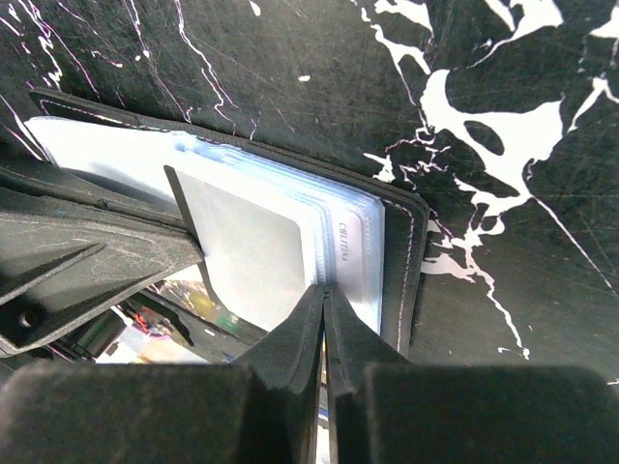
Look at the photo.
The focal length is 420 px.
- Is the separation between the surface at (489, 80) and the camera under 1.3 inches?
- No
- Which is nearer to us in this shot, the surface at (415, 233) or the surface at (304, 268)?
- The surface at (415, 233)
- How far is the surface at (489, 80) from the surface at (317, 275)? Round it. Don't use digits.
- Three inches
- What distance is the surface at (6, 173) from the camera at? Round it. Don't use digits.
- Six inches
